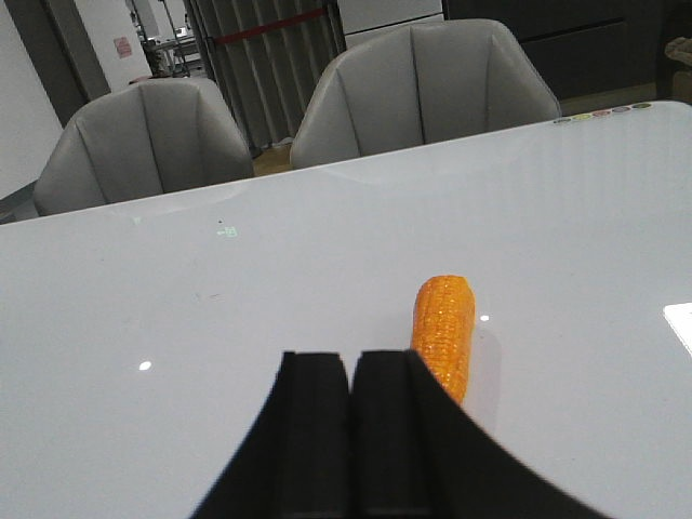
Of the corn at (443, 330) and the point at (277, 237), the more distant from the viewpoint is the point at (277, 237).
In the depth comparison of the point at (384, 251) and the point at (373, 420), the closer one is the point at (373, 420).
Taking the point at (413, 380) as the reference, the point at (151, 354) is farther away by 39 centimetres.
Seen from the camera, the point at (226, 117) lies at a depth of 115 centimetres.
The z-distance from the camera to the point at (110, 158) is 123 centimetres.
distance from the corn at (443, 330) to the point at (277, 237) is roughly 35 centimetres
